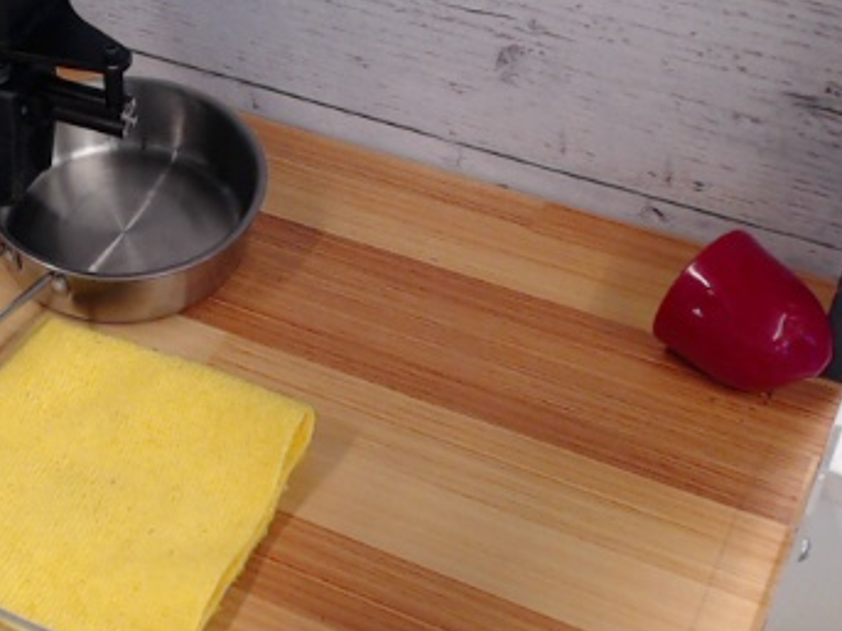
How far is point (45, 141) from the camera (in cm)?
52.8
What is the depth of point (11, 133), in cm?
49.8
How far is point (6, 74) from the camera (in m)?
0.49
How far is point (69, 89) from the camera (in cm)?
49.4
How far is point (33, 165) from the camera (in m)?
0.53
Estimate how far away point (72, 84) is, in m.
0.50
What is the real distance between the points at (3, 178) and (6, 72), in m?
0.04
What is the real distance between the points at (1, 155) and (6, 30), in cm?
4.9
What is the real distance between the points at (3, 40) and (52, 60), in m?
0.02
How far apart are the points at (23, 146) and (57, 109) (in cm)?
1.8
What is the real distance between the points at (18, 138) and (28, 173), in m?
0.03
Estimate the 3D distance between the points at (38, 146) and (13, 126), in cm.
3.5
